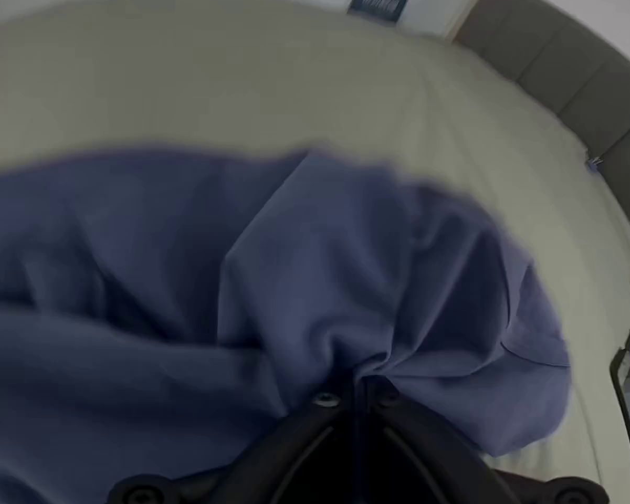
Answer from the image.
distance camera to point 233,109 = 7.3 in
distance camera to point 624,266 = 9.9 in
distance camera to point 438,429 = 2.6 in
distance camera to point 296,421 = 3.1 in
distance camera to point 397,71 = 11.9 in
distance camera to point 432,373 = 4.2 in
